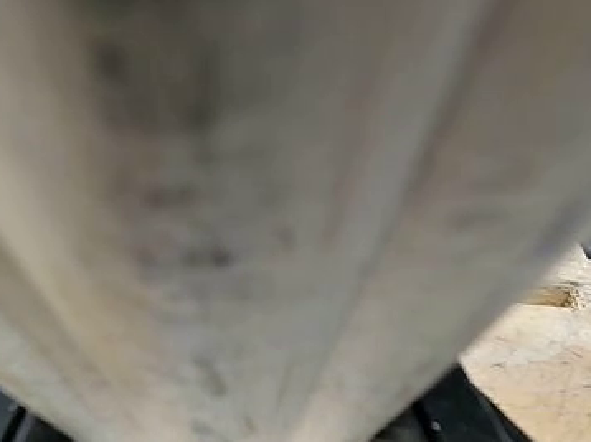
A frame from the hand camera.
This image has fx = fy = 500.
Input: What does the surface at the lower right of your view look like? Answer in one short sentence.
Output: It is a pale tan, wood-like surface with some darker marks.
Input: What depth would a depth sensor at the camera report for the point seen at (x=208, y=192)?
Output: Roughly 3.7 cm from the viewpoint.
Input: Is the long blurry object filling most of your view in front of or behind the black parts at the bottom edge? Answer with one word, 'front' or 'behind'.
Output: Front
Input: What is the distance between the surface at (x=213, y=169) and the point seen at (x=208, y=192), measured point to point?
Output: Straight line: 0.2 cm.
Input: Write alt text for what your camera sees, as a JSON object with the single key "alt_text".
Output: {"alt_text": "Blurry close-up of a long greyish-brown object with dark marks, filling most of the view"}
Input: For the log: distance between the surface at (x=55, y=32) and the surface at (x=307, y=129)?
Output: About 1.6 cm.
